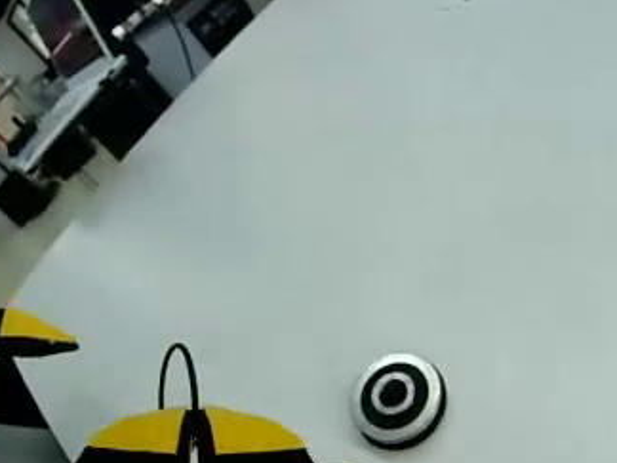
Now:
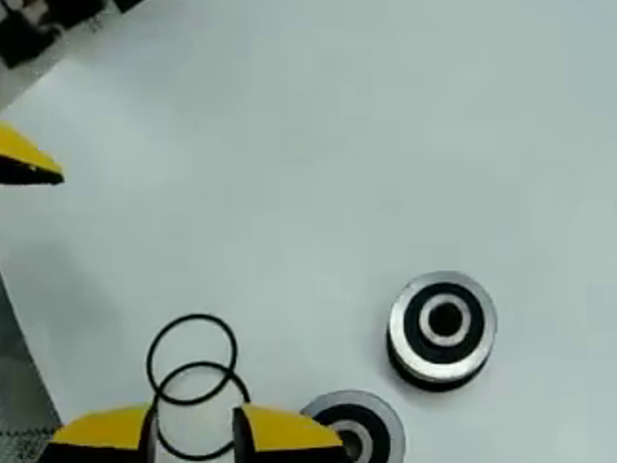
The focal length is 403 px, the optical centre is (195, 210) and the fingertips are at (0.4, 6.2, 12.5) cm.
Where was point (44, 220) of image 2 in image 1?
[74, 374]
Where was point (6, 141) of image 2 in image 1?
[27, 325]
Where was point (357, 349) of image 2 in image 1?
[331, 429]
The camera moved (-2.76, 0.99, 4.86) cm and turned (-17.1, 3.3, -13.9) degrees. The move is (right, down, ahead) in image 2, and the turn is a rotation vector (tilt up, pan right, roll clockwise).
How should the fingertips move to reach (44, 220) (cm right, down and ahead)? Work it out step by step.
In image 1: (74, 374)
Lens distortion: too large to triangulate
Depth by eye ≈ 28.6 cm
Right of the camera ≈ -11.2 cm
Down from the camera ≈ 0.7 cm
From the fingertips = (right, down, depth) − fingertips = (-11.2, 0.7, 28.6) − (0.4, 6.2, 12.5) = (-11.6, -5.5, 16.1) cm
Between the fingers? no
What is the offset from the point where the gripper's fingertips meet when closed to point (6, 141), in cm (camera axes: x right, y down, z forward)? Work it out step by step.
In image 1: (27, 325)
Lens distortion: too large to triangulate
Depth by eye ≈ 17.2 cm
Right of the camera ≈ -8.8 cm
Down from the camera ≈ -3.2 cm
From the fingertips = (right, down, depth) − fingertips = (-8.8, -3.2, 17.2) − (0.4, 6.2, 12.5) = (-9.2, -9.4, 4.7) cm
Between the fingers? no
